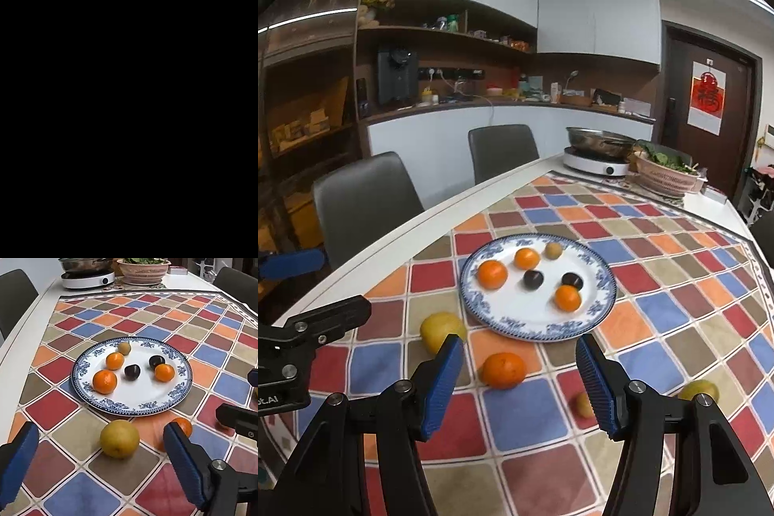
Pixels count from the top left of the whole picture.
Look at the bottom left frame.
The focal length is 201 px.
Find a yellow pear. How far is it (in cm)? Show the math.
Location: (119, 438)
Opposite edges: (99, 439), (140, 439)
Size in pixels = 140 - 99 = 41 px
Actual size ≈ 4.8 cm
Depth = focal length × actual size / size in pixels = 201 × 4.8 / 41 = 23.5 cm
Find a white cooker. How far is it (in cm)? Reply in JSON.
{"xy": [88, 272], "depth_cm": 79.7}
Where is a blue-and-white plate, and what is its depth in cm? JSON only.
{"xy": [169, 402], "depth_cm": 29.2}
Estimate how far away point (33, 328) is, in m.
0.57
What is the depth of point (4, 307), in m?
0.80
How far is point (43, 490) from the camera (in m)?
0.21
